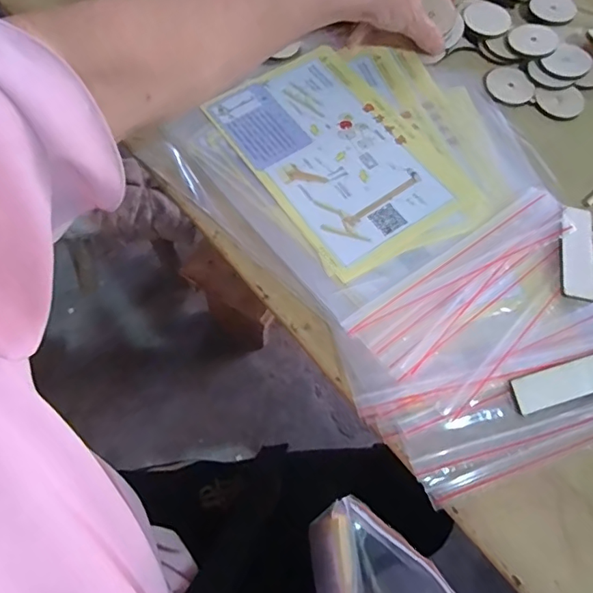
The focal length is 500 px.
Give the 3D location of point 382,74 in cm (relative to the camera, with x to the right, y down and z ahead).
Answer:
(7.8, -20.2, 45.6)

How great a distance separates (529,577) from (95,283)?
1.071 metres

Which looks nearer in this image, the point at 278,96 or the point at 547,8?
the point at 278,96

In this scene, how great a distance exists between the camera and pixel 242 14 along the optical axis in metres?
0.328

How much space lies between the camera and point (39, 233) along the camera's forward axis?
26.4 centimetres

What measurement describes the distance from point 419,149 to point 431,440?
0.238 meters

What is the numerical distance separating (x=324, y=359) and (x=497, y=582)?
796mm

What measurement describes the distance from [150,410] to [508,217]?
0.889 metres

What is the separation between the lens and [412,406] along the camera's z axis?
0.334 meters

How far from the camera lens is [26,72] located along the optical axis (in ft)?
0.799

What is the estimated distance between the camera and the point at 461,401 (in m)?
0.334

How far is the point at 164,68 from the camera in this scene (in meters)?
0.312

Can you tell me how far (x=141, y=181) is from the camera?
986 mm

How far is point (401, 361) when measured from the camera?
34.3 centimetres

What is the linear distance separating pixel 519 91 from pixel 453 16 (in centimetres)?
9.2

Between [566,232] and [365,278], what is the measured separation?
161mm

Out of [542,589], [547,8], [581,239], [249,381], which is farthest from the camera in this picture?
[249,381]

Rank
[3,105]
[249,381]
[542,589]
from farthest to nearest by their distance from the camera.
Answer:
[249,381] > [542,589] > [3,105]

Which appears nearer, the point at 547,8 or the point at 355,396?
the point at 355,396

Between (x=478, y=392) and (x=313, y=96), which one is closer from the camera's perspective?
(x=478, y=392)

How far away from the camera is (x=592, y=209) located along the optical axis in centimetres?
40.7

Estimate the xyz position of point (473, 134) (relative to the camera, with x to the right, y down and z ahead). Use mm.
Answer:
(152, -140, 434)

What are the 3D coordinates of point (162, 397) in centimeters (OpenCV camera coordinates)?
(-29.0, 21.8, 109.0)
